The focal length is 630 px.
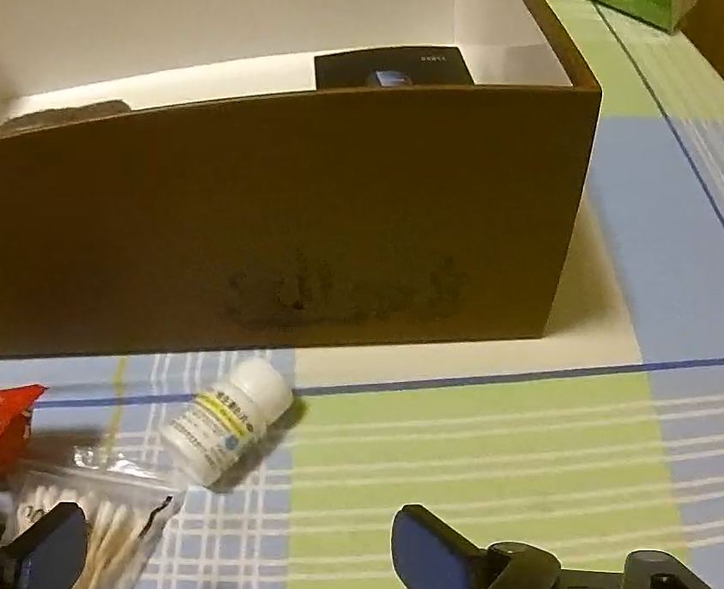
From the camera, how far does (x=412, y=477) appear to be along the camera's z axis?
22.8cm

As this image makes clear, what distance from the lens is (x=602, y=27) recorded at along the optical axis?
1.443 feet

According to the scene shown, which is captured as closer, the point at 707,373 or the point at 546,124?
the point at 546,124

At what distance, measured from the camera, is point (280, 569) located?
0.206 meters

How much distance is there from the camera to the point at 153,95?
402 mm

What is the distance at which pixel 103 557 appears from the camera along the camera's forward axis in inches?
7.76

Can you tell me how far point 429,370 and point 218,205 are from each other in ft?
0.356

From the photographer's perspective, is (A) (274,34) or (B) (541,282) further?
(A) (274,34)

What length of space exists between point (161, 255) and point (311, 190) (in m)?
0.061

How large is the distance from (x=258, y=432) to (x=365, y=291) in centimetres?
6.5

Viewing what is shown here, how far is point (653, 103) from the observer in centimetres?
37.3

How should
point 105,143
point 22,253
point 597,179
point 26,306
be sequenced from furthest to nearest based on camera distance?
point 597,179 → point 26,306 → point 22,253 → point 105,143

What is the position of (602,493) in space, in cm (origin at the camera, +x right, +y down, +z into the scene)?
(9.2, 7.0, 21.9)

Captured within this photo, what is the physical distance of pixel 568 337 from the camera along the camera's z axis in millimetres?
264

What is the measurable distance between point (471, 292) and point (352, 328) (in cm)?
5.0

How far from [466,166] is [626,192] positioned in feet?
0.550

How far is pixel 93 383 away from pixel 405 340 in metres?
0.135

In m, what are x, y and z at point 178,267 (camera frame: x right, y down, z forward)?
(-0.066, -0.010, 0.225)

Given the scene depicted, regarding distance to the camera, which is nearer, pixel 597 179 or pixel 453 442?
pixel 453 442

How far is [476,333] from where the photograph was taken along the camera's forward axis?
26.0 centimetres

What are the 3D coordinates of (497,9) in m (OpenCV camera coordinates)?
(0.069, -0.135, 0.282)

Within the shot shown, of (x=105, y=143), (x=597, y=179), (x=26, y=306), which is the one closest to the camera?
(x=105, y=143)

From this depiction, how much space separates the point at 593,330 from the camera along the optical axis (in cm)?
26.5
